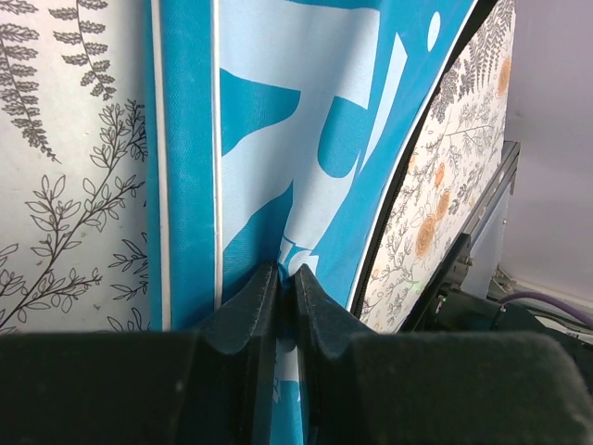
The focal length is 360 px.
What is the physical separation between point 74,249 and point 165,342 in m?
0.088

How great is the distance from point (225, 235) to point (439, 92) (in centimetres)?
22.6

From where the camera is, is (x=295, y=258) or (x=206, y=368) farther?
(x=295, y=258)

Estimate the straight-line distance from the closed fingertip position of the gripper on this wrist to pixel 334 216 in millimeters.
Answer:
32

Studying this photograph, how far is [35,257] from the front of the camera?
0.321 feet

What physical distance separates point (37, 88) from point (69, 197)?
0.028m

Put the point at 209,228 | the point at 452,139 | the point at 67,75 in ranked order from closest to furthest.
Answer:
the point at 67,75, the point at 209,228, the point at 452,139

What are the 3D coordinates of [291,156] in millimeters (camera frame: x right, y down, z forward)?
(1, -27, 143)

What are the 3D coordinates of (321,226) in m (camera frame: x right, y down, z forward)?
(0.013, 0.000, 0.151)

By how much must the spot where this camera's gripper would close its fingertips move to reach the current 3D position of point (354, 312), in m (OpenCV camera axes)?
(0.047, 0.043, 0.104)

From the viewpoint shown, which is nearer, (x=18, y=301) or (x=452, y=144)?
(x=18, y=301)

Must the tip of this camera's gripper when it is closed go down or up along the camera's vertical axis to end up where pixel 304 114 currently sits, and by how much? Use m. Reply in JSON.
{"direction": "up", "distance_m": 0.061}

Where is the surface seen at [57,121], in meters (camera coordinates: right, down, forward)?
(-0.061, -0.027, 0.094)

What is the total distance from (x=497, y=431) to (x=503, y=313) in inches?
14.53

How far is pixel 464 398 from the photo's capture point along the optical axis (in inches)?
1.18

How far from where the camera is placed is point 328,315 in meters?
0.090

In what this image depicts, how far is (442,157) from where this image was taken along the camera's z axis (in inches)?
12.28

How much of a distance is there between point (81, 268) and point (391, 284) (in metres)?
0.240

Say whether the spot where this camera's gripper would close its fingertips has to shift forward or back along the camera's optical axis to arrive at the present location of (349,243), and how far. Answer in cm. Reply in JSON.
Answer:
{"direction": "forward", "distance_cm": 3.6}

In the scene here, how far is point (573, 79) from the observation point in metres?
0.424

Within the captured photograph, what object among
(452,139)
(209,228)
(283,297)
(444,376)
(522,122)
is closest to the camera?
(444,376)

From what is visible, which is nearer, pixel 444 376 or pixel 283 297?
pixel 444 376

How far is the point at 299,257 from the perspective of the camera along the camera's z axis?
147 millimetres

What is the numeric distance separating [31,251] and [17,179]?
2.0cm

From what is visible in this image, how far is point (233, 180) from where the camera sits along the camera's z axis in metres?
0.129

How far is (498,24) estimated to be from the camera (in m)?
0.335

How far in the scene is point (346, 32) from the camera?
0.437 feet
